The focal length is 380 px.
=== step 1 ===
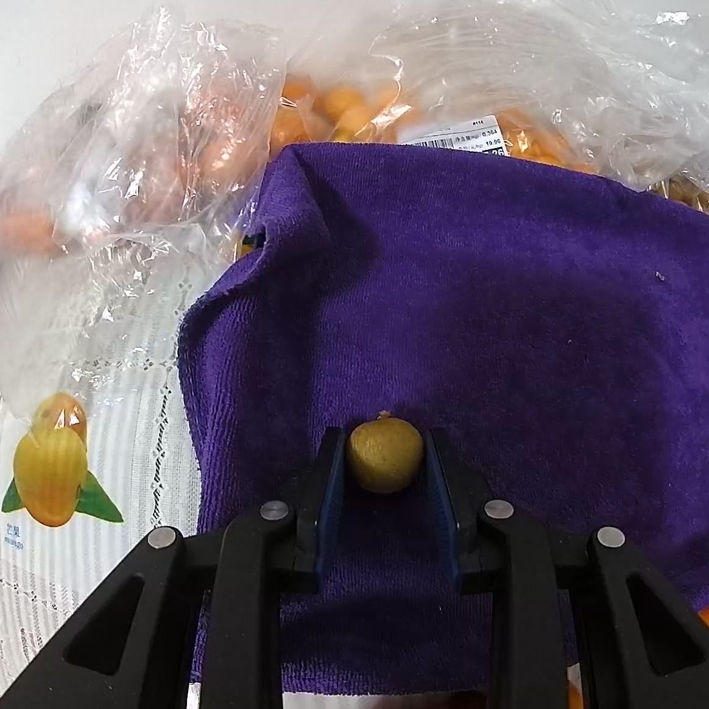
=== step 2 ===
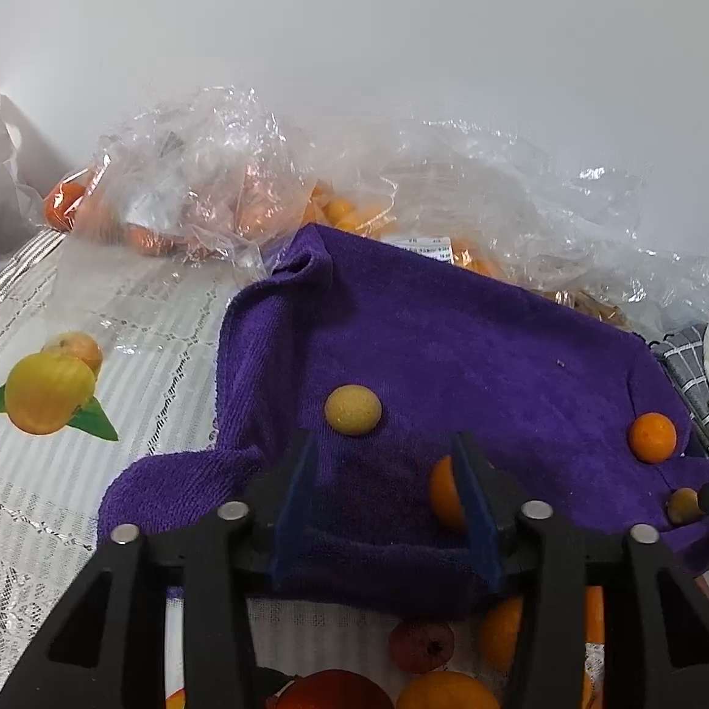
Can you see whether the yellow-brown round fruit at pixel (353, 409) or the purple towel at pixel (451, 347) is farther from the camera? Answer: the purple towel
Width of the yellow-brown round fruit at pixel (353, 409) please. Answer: ~26 mm
